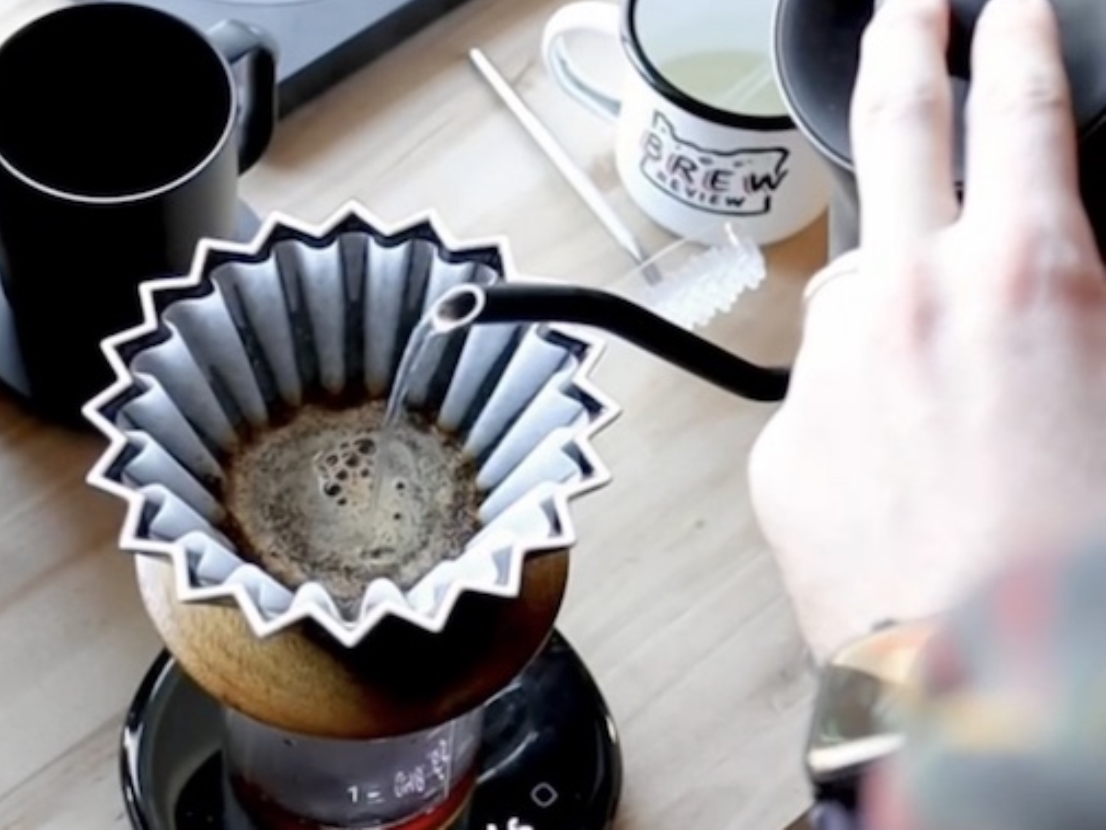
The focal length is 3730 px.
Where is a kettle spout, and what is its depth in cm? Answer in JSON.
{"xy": [609, 323], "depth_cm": 100.3}
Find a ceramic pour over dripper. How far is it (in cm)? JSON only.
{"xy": [340, 353], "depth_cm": 106.3}
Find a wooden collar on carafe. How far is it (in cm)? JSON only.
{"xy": [364, 671], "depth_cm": 99.4}
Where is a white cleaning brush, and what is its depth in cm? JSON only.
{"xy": [673, 268], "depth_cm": 120.6}
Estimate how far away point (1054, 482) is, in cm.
91.9
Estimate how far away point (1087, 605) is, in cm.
86.8
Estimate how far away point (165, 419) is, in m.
1.02
